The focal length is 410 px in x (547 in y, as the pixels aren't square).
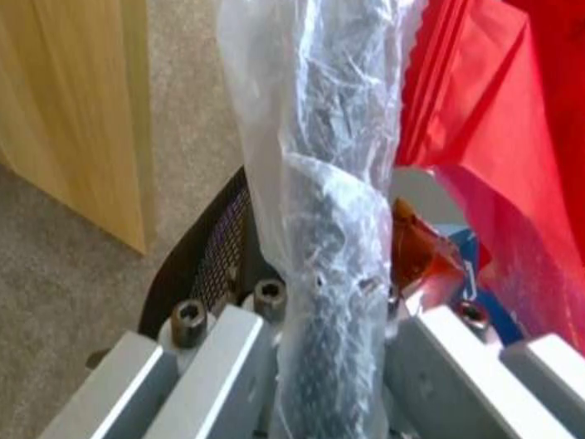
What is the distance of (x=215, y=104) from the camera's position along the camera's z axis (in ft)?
1.77

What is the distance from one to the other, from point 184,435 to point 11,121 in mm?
359

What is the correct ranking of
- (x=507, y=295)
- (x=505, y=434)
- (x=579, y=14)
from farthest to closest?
(x=507, y=295), (x=579, y=14), (x=505, y=434)

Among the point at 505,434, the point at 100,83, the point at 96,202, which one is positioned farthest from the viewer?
the point at 96,202

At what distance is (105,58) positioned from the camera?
8.63 inches

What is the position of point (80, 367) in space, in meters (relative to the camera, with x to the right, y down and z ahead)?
(-0.217, 0.114, 0.399)

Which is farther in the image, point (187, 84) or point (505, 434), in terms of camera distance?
point (187, 84)

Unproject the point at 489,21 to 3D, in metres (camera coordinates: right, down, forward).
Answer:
(0.061, -0.046, 0.128)

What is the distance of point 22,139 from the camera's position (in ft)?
1.14

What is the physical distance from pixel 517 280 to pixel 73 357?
1.332ft

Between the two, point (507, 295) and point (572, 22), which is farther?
point (507, 295)

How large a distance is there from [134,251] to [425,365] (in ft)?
1.37

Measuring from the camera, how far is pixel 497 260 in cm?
14.9

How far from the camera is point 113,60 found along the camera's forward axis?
0.716ft

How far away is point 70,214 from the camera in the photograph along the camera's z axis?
1.439ft

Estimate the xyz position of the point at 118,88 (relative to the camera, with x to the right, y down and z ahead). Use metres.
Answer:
(-0.107, -0.060, 0.236)

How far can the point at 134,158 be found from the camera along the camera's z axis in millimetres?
293

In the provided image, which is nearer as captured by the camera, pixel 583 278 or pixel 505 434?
pixel 505 434

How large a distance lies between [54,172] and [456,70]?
0.38m

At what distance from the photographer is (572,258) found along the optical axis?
13.4cm

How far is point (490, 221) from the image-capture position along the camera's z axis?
145 millimetres

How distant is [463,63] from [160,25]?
521 mm

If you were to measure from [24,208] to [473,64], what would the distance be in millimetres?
463
